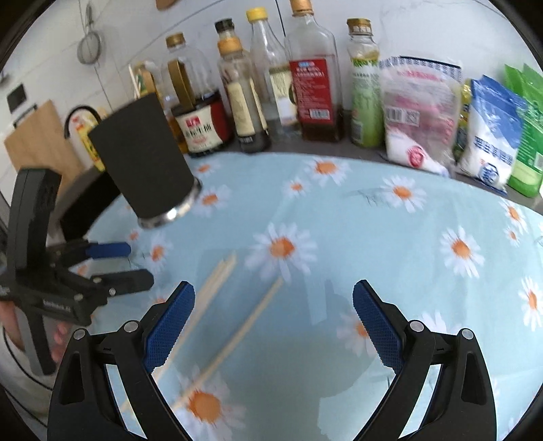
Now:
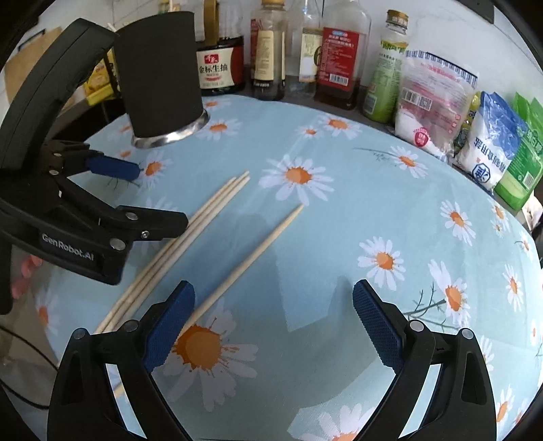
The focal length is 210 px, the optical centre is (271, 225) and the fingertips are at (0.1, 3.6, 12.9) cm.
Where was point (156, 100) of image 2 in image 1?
[145, 187]
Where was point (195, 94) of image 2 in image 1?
[181, 171]
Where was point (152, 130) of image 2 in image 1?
[150, 212]
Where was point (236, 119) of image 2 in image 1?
[226, 186]
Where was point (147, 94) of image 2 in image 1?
[134, 182]
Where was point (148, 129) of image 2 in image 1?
[146, 211]
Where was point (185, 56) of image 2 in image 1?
[158, 141]
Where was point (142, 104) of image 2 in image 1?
[132, 188]
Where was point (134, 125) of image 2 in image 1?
[133, 207]
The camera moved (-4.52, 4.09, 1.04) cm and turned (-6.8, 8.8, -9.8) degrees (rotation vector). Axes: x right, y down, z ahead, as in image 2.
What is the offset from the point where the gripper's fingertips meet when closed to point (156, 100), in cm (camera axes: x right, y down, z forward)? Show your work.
In image 1: (145, 187)
Lens distortion: too large to triangulate
Depth ~ 17.9 cm
Right of the camera ~ -12.9 cm
Down from the camera ~ -14.1 cm
From the fingertips = (right, down, depth) - fingertips = (-12.9, -14.1, 17.9) - (0.1, 3.6, 12.9) = (-13.0, -17.7, 5.0) cm
Would the fingertips close on that exact spot? no
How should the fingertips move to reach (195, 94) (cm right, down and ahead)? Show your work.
In image 1: (181, 171)
Lens distortion: too large to triangulate
Depth ~ 21.4 cm
Right of the camera ~ -9.5 cm
Down from the camera ~ -16.5 cm
From the fingertips = (right, down, depth) - fingertips = (-9.5, -16.5, 21.4) - (0.1, 3.6, 12.9) = (-9.6, -20.1, 8.5) cm
Would the fingertips close on that exact spot? no
